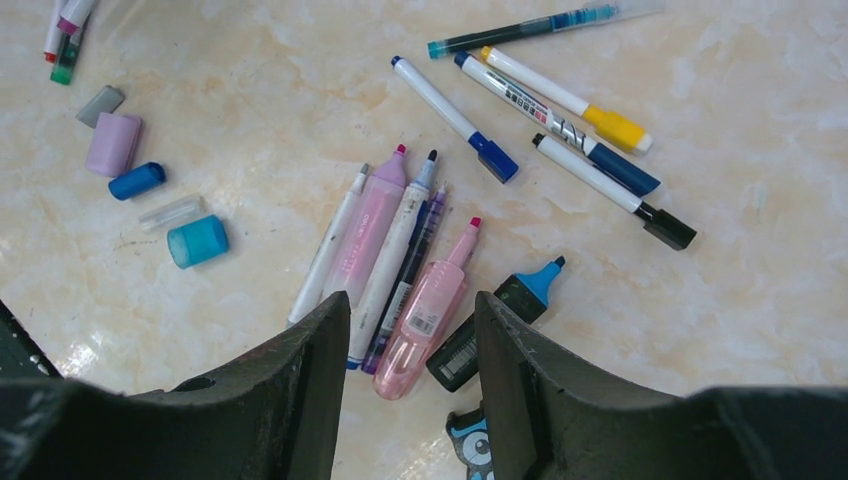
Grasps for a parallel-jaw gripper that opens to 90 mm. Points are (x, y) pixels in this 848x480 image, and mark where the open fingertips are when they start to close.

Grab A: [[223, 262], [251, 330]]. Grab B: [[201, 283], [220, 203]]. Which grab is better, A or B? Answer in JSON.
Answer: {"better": "B", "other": "misses"}

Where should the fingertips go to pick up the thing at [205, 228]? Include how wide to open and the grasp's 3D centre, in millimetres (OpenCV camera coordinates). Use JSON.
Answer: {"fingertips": [[192, 209], [215, 276]], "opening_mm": 47, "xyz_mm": [-142, 0, 277]}

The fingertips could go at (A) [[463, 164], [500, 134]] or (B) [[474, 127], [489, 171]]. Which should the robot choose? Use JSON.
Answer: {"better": "A", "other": "too_narrow"}

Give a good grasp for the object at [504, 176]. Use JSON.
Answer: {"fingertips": [[423, 117], [454, 93]]}

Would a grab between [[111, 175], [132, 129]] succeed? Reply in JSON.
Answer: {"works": false, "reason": "finger_hits_object"}

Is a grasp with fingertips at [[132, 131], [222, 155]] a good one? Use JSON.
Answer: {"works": false, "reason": "finger_hits_object"}

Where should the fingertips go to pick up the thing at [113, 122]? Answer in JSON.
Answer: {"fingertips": [[119, 102], [129, 218]]}

